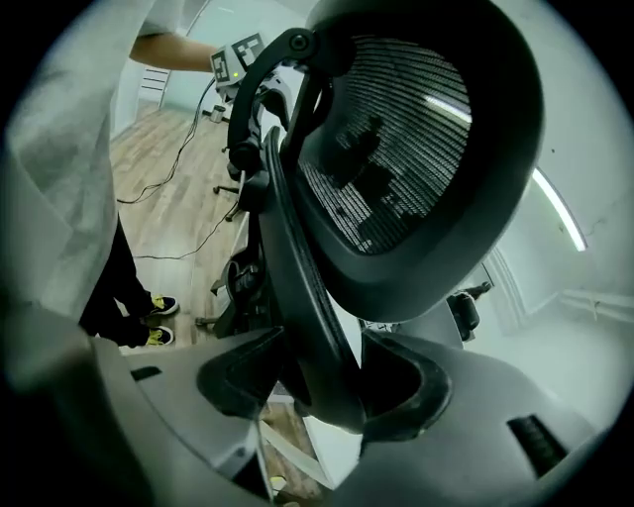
Q: What's the distance to the point at <198, 195> from the camera position? Measure in metres. Just the number.
A: 1.127
Q: Of the point at <213, 135> and the point at <204, 331>, is the latter farther from the camera? (Y/N)
A: N
Q: I'd like to know which is nearer the camera: the point at <195, 340> or the point at <203, 186>.
A: point at <195, 340>
Q: What's the camera-distance offset of the point at <203, 231> beyond the point at <199, 316>? Measure in metres. Just the number.
A: 0.275
Q: The point at <199, 316> and the point at <203, 231>: distance? Measure in metres. Just the number.
A: 0.658
